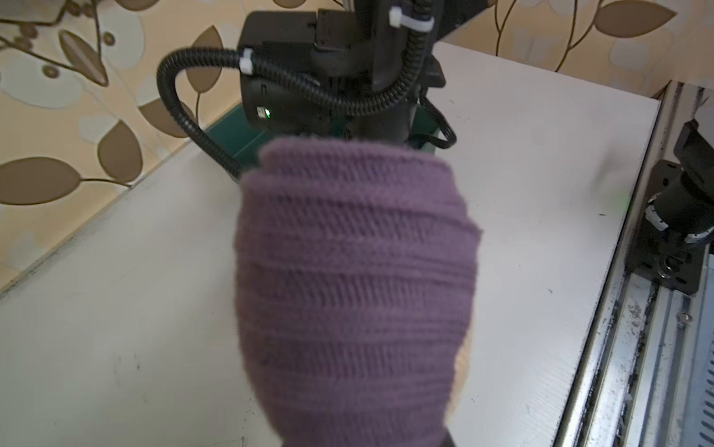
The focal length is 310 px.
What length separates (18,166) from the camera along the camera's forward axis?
459 millimetres

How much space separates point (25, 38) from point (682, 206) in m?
0.840

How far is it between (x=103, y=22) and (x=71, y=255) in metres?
0.331

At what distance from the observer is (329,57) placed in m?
0.187

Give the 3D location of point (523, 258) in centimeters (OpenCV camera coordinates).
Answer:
(22.0, 4.4, 39.0)

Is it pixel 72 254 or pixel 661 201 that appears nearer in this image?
pixel 661 201

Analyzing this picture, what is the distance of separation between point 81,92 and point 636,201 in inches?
32.48

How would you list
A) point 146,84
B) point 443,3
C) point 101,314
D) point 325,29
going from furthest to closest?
point 146,84
point 101,314
point 325,29
point 443,3

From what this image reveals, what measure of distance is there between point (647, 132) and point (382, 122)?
1.728ft

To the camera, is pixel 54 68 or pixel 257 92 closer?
pixel 257 92

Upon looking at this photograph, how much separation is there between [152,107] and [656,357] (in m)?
0.800

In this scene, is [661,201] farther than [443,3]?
Yes

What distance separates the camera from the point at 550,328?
1.121 feet

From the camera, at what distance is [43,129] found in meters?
0.463

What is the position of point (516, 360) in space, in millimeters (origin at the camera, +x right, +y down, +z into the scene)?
(178, 143, 329)

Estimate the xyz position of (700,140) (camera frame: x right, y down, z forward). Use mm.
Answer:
(350, -79, 295)

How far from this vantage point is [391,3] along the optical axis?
147mm

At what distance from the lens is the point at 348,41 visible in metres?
0.189

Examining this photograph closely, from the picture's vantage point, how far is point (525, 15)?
615mm

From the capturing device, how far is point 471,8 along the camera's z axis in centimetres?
16.1

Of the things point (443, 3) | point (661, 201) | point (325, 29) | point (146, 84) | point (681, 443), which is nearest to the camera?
point (443, 3)

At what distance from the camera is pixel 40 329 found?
43.0 cm

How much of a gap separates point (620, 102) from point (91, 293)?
894 millimetres
